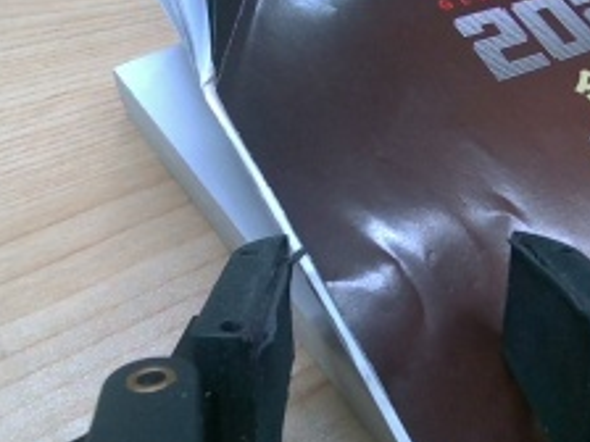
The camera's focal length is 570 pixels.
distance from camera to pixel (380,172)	0.117m
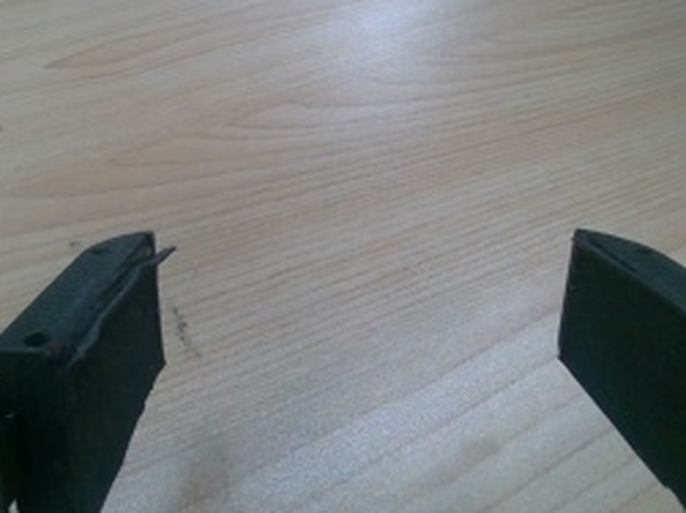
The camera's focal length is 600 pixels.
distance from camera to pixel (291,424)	0.141m
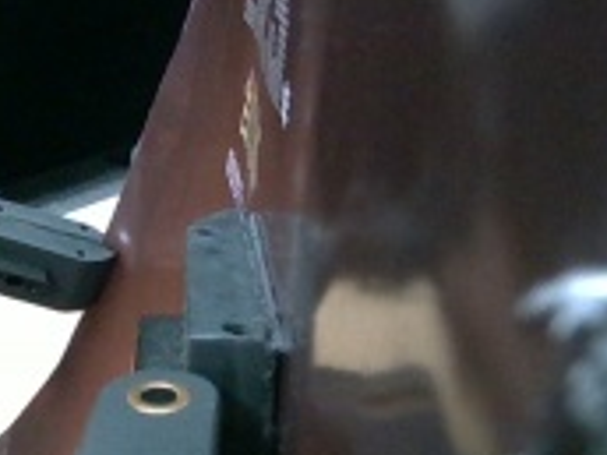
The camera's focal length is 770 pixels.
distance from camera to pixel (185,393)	0.075m
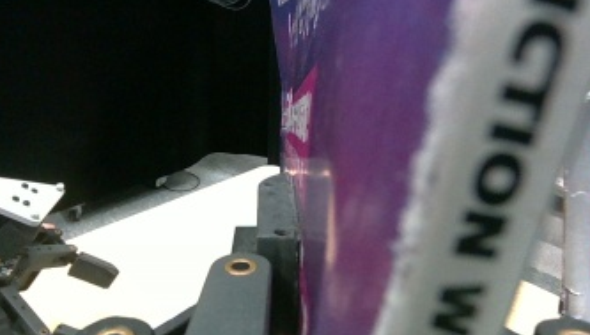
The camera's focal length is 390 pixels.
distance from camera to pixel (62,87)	1.232m
